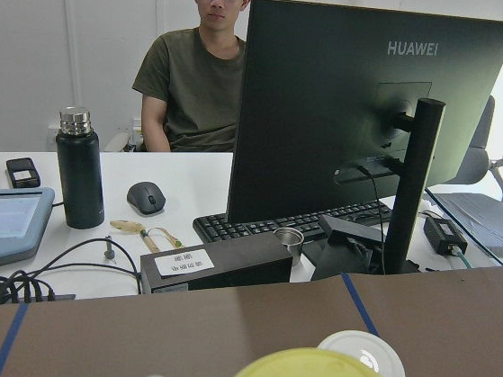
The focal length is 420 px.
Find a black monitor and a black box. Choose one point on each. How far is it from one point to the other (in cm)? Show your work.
Black monitor: pixel (334, 71), depth: about 56.3 cm
Black box: pixel (255, 259), depth: about 65.7 cm
Offset in the image plane: about 29.4 cm
Depth offset = 65.7 - 56.3 = 9.4 cm
Distance = sqrt(offset in the image plane^2 + depth offset^2) = sqrt(29.4^2 + 9.4^2) = 30.9 cm
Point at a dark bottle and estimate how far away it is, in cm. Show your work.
Location: (77, 140)
Edges: (74, 107), (84, 228)
Size in the image = sqrt((84 - 74)^2 + (228 - 107)^2) = 121 px
Real size: about 23.0 cm
Depth = focal length * real size / size in the image = 420 * 23.0 / 121 = 79.8 cm
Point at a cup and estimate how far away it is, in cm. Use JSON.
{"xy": [291, 237], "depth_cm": 77.2}
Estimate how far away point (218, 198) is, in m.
0.958
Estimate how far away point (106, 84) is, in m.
2.200
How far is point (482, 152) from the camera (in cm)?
182.6
